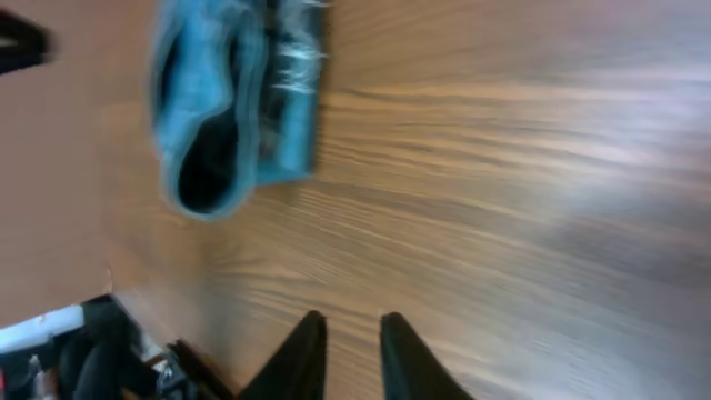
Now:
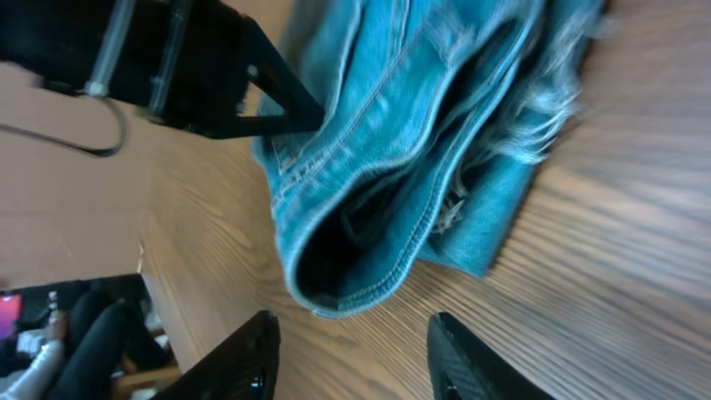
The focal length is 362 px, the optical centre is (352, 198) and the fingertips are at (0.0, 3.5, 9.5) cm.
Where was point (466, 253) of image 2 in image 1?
[293, 162]
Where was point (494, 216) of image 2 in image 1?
[297, 132]
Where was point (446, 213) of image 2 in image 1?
[274, 138]
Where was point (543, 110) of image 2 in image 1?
[303, 57]
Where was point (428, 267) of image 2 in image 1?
[284, 185]
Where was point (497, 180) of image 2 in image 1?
[291, 109]
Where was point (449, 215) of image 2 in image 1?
[275, 139]
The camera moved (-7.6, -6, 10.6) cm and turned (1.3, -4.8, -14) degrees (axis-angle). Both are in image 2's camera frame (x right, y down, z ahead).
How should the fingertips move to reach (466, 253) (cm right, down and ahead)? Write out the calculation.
Match in image 1: (293, 162)
Lens distortion: small
Without the rotation = (293, 162) rotated by (-1.3, 4.8, 14) degrees = (333, 161)
Parallax in x = 333 - 466 = -133 px
Pixels from centre = 333 - 352 = -19 px
Depth = (focal length · move right - pixels from centre · move ahead) / parallax = (362 · (-7.6) - (-19) · 10.6) / (-133) = (-2751.2 - (-201.4)) / (-133) = -2549.8 / (-133) = 19.2 cm
Right of the camera = (x - centre x) · depth / focal length = (466 - 352) · 19.2 / 362 = 6.0 cm
Down from the camera = (y - centre y) · depth / focal length = (253 - 198) · 19.2 / 362 = 2.9 cm
From the fingertips = (right, down, depth) - fingertips = (6.0, 2.9, 19.2) - (0.0, 3.5, 9.5) = (6.0, -0.6, 9.7) cm
Would closing now pinch that exact spot? no
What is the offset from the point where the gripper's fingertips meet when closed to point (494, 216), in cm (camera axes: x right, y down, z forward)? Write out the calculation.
Match in image 1: (297, 132)
Lens distortion: small
Without the rotation = (297, 132) rotated by (-1.3, 4.8, 14) degrees = (344, 133)
Parallax in x = 344 - 494 = -150 px
Pixels from centre = 344 - 352 = -8 px
Depth = (focal length · move right - pixels from centre · move ahead) / parallax = (362 · (-7.6) - (-8) · 10.6) / (-150) = (-2751.2 - (-84.8)) / (-150) = -2666.4 / (-150) = 17.8 cm
Right of the camera = (x - centre x) · depth / focal length = (494 - 352) · 17.8 / 362 = 7.0 cm
Down from the camera = (y - centre y) · depth / focal length = (216 - 198) · 17.8 / 362 = 0.9 cm
From the fingertips = (right, down, depth) - fingertips = (7.0, 0.9, 17.8) - (0.0, 3.5, 9.5) = (7.0, -2.6, 8.3) cm
Would closing now pinch that exact spot? no
